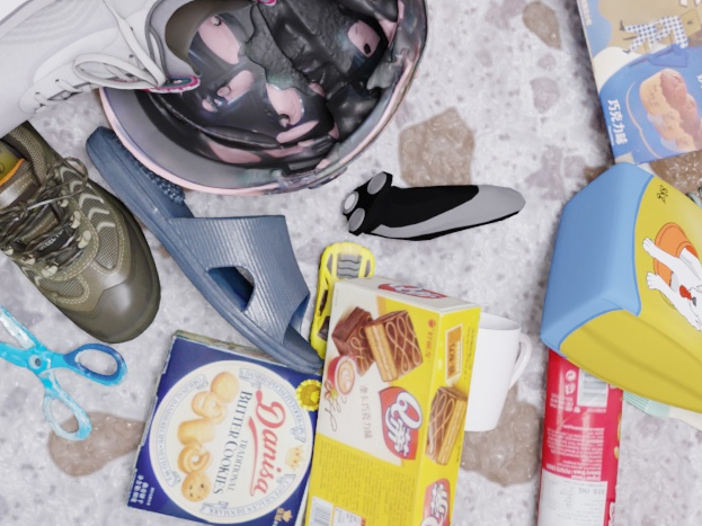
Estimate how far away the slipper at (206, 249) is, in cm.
83.1
